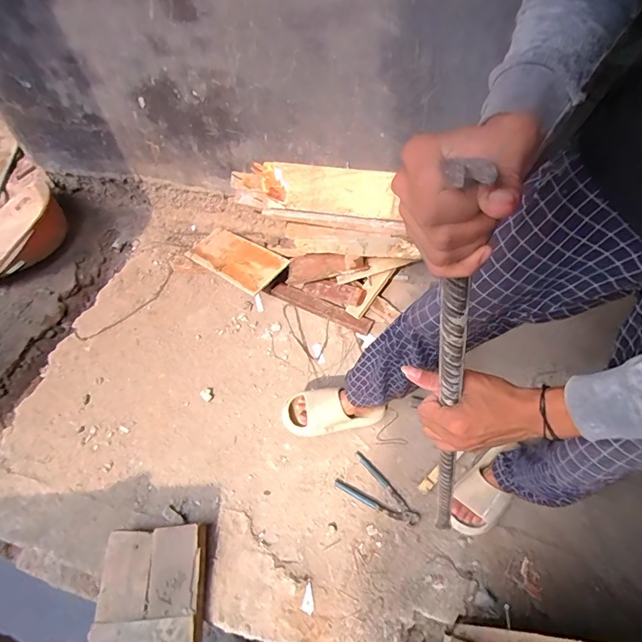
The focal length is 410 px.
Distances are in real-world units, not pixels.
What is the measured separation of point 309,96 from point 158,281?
88.5 cm

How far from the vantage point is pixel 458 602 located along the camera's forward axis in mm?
963

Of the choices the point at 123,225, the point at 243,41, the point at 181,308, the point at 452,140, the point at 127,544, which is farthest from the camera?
the point at 123,225

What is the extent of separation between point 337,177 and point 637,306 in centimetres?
97.3

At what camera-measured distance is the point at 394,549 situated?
1032 millimetres

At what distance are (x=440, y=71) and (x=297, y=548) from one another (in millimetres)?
1247

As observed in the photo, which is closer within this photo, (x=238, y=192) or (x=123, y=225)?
(x=238, y=192)

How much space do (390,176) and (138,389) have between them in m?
1.05

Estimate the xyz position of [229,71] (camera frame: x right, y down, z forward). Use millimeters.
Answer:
(-269, -737, 1212)

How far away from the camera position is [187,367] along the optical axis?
54.03 inches

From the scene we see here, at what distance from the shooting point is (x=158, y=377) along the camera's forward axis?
1.35 m

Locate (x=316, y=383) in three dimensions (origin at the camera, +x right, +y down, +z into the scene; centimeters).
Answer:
(-1.4, 19.9, 131.0)

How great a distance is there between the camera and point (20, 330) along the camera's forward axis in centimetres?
149.7

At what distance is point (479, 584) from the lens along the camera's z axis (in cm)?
97.7

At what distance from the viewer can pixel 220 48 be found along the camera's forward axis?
1.17 meters

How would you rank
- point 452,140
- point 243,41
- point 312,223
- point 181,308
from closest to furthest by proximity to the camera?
point 452,140 → point 243,41 → point 312,223 → point 181,308

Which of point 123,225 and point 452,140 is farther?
point 123,225

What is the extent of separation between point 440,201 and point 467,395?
26.0cm

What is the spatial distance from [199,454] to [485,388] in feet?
3.18

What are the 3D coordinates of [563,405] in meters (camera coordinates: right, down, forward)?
(0.236, 0.082, 0.400)

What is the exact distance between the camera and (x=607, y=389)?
36.5 centimetres

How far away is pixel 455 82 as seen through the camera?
1036 millimetres
